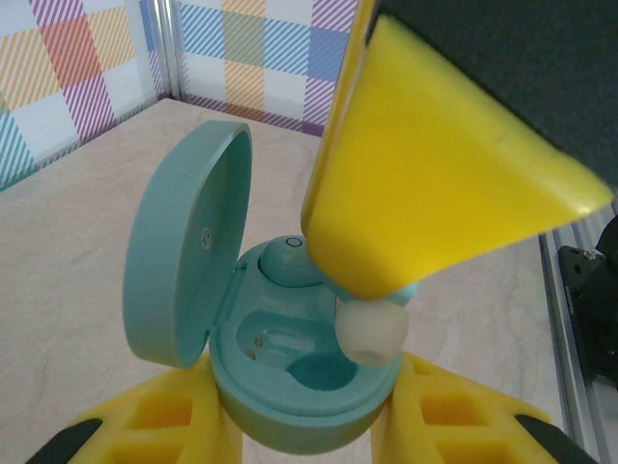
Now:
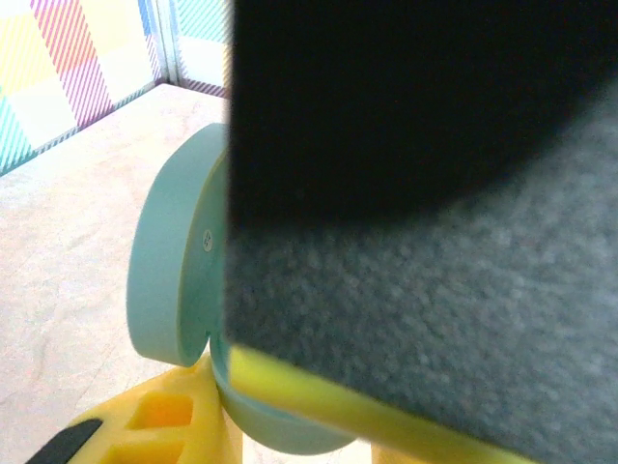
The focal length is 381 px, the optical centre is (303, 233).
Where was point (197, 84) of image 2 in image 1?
[199, 99]
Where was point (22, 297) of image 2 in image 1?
[23, 315]
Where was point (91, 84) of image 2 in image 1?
[94, 98]
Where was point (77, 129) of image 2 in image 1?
[79, 143]
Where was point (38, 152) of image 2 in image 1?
[39, 166]
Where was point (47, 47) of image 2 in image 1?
[52, 63]
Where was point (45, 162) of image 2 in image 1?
[47, 177]
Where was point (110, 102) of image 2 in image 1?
[113, 117]
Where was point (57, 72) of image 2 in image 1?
[61, 86]
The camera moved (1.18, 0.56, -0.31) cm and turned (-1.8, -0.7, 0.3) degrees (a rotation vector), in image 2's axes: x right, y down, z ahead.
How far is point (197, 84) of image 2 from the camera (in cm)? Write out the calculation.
Same point in image 1: (199, 99)
Lens distortion: small
With the camera's turn undone = (199, 99) rotated by (1.8, 0.7, -0.3) degrees = (202, 86)
Disparity in x = 202 − 197 = 5 px, too small to triangulate
Depth by eye ≈ 82.7 cm
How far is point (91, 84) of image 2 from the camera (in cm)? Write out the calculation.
Same point in image 1: (94, 98)
Lens distortion: small
With the camera's turn undone = (94, 98) rotated by (1.8, 0.7, -0.3) degrees = (97, 86)
Disparity in x = 97 − 91 = 6 px, too small to triangulate
Depth by eye ≈ 64.6 cm
